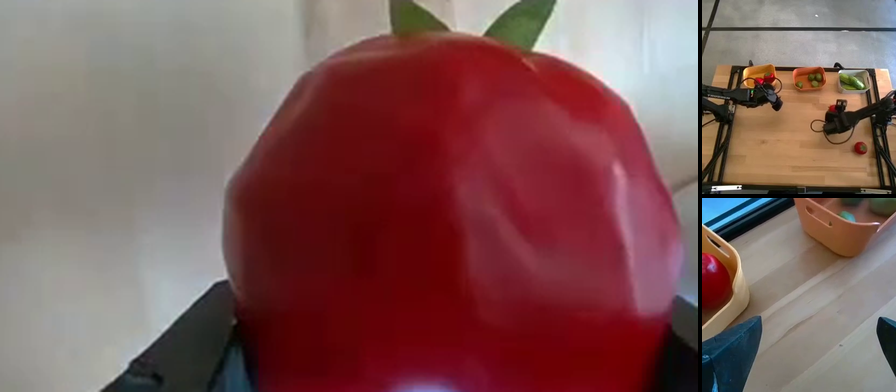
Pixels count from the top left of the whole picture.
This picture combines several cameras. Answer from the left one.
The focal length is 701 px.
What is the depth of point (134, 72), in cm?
14.2
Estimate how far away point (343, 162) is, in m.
0.078
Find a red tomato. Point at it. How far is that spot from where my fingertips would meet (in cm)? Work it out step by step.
Where the fingertips would meet: at (462, 335), depth ≈ 10.9 cm
Red tomato: at (451, 263), depth ≈ 7.4 cm
Ahead = object depth − fingertip depth = 7.4 − 10.9 = -3.5 cm
Right of the fingertips ≈ -0.5 cm
Down from the fingertips ≈ -1.3 cm
Distance = √(ahead² + right² + down²) = √((-3.5)² + (-0.5)² + (-1.3)²) = 3.8 cm
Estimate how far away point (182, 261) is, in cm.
15.6
